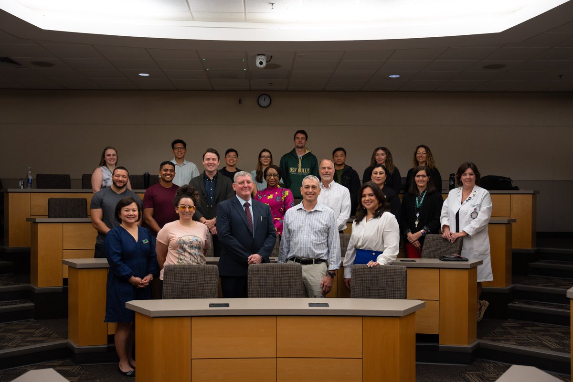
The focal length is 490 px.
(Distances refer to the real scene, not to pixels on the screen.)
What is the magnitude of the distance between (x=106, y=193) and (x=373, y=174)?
110 inches

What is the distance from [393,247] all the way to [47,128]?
8.17 m

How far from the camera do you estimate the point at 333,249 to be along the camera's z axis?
4031 mm

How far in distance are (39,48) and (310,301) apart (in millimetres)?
5545

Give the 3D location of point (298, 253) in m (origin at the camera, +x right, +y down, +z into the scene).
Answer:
(0.10, 0.51, 4.01)

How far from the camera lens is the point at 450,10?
6113 millimetres

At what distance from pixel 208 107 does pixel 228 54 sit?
2979 mm

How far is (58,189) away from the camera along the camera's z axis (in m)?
6.76

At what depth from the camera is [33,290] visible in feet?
17.9

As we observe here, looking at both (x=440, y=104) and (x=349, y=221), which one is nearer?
(x=349, y=221)

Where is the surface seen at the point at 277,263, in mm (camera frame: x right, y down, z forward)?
(-68, 560, 3803)

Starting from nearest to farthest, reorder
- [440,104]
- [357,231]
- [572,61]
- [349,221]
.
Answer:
[357,231] < [349,221] < [572,61] < [440,104]

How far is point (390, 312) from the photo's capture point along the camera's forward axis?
10.0 ft

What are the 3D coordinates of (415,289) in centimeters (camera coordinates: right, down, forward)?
(120, 91, 460)

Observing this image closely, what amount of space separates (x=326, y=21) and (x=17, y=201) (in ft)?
15.4

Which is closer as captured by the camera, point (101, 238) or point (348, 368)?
point (348, 368)

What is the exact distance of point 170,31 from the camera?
6.22m

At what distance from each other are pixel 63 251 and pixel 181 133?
187 inches

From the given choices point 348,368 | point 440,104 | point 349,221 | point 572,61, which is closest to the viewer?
point 348,368

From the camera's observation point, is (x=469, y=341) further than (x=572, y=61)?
No

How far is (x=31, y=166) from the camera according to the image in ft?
31.8

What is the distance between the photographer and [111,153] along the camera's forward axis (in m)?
5.75

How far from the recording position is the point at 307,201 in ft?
13.3
